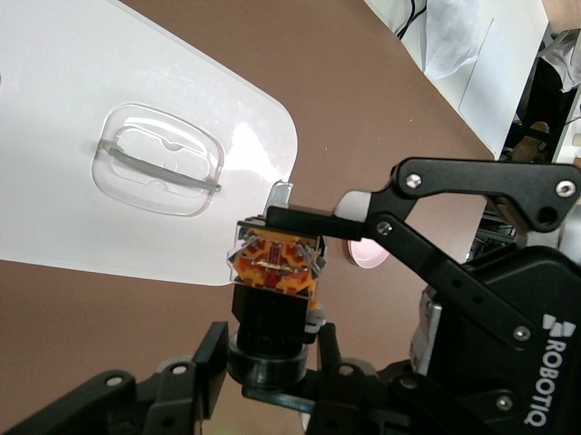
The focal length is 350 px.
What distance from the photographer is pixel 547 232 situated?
0.368 feet

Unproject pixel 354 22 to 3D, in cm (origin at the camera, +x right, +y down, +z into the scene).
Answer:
(11.6, -37.8, 66.2)

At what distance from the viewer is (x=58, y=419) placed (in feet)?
0.300

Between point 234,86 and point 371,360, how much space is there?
2.886 feet

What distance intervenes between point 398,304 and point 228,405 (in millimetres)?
566

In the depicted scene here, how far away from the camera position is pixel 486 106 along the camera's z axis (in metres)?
1.102

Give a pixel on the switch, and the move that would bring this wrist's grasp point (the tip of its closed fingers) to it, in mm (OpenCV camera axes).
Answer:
[272,313], offset (3, -31, -43)

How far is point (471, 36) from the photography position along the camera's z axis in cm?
93.8

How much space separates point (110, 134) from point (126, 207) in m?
0.068

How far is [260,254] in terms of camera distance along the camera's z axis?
12.0cm

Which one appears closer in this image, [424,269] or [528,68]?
[424,269]

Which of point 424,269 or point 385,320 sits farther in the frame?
point 385,320

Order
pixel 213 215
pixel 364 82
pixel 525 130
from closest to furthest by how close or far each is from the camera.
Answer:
pixel 213 215 → pixel 364 82 → pixel 525 130

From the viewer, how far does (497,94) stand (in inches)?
44.73

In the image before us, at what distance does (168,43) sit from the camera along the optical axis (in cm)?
32.5

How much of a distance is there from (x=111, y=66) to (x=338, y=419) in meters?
0.327

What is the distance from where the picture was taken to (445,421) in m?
0.091

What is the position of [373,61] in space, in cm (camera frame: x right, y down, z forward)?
(16.5, -33.1, 72.1)
